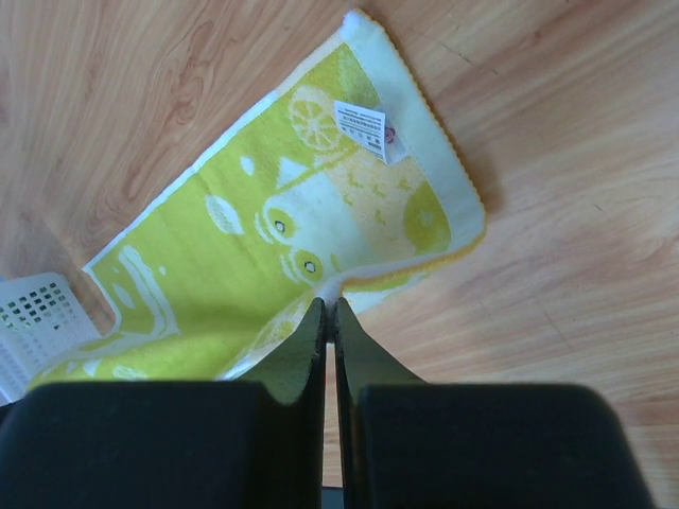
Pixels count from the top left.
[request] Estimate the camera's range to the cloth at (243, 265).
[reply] 33.7 cm
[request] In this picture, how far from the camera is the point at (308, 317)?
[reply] 12.2 cm
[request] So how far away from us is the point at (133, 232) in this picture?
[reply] 40.9 cm
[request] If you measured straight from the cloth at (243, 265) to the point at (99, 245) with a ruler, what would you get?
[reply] 23.8 cm
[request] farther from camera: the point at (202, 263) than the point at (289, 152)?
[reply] yes
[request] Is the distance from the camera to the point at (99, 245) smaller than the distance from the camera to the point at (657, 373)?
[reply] no
